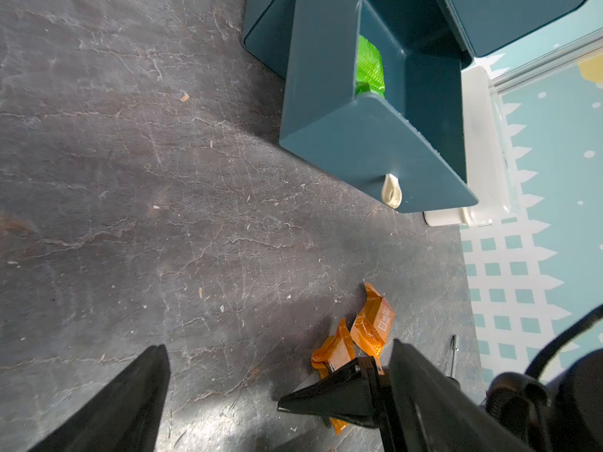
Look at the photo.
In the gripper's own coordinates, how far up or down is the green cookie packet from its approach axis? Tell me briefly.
9.2 cm up in the tool frame.
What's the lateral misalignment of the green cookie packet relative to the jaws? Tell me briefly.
Approximately 8.5 cm to the right.
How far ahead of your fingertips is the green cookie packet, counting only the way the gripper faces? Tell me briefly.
19.1 cm.
